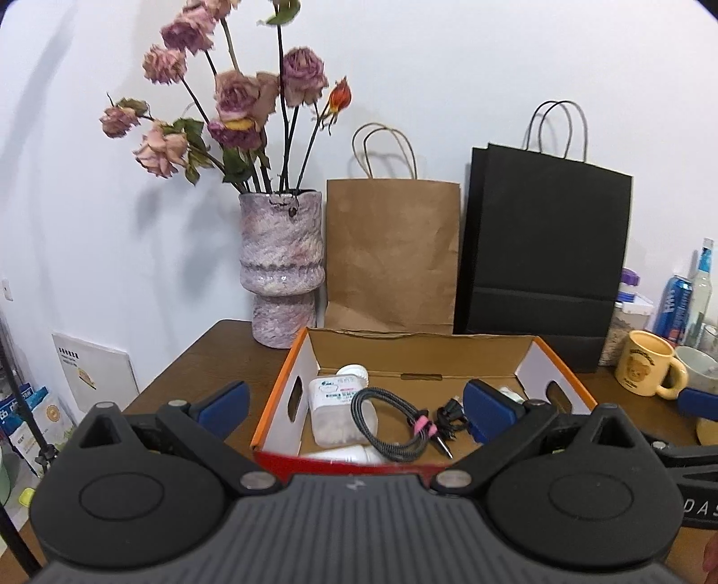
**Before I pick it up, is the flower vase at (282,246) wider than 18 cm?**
no

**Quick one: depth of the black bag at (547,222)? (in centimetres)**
40.6

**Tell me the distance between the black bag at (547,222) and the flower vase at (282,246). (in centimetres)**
37.3

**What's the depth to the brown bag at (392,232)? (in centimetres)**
49.0

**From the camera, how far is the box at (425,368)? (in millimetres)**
455

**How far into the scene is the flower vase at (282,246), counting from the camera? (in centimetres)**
45.3

